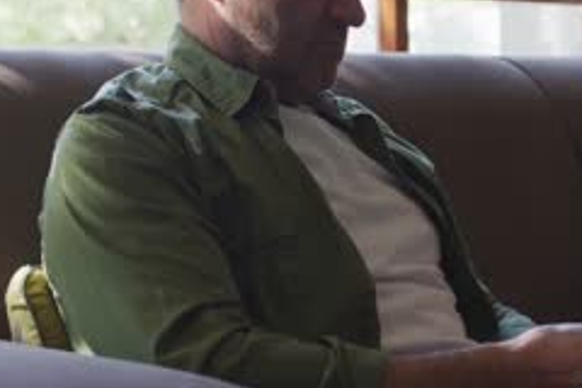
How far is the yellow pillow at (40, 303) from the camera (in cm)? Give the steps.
Endpoints: (24, 265), (53, 349)
True size ≈ 8.2 cm
Size in pixels = √((53 - 24)² + (349 - 265)²) = 89 px
Focal length ≈ 1370 px
Depth = focal length · true size / size in pixels = 1370 · 8.2 / 89 = 126.2 cm
